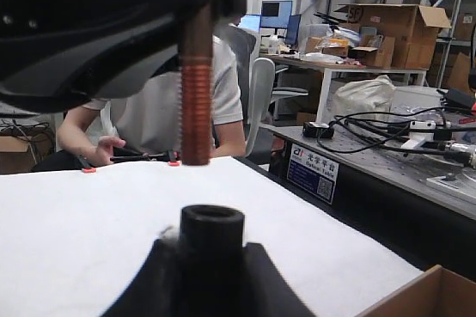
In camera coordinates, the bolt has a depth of 10.8 centimetres.
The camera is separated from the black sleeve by 10.7 centimetres.
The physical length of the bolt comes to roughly 3.9 centimetres.
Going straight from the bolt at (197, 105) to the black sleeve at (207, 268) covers 4.2 centimetres.
